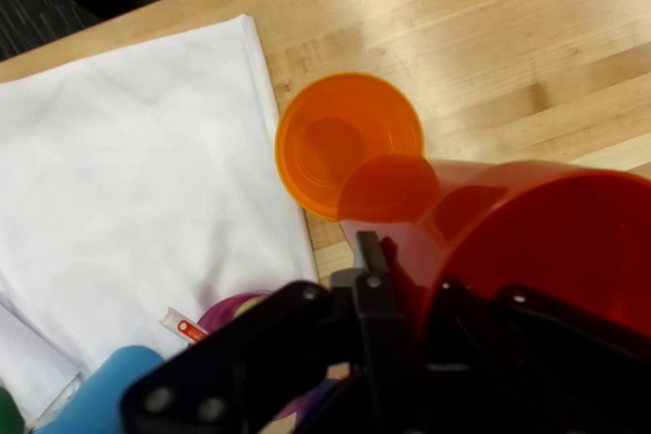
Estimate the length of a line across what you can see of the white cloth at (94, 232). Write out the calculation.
True size ≈ 26.2 cm
Edge pixels: (50, 69), (125, 346)
Size in pixels = √((125 − 50)² + (346 − 69)²) = 287 px
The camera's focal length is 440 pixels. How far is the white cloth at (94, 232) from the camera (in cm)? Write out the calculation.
Depth = focal length × true size / size in pixels = 440 × 26.2 / 287 = 40.2 cm
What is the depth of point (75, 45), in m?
0.393
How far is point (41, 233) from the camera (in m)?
0.409
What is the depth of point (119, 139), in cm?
40.0
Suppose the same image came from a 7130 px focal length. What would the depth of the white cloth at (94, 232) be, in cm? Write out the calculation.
Depth = focal length × true size / size in pixels = 7130 × 26.2 / 287 = 650.9 cm
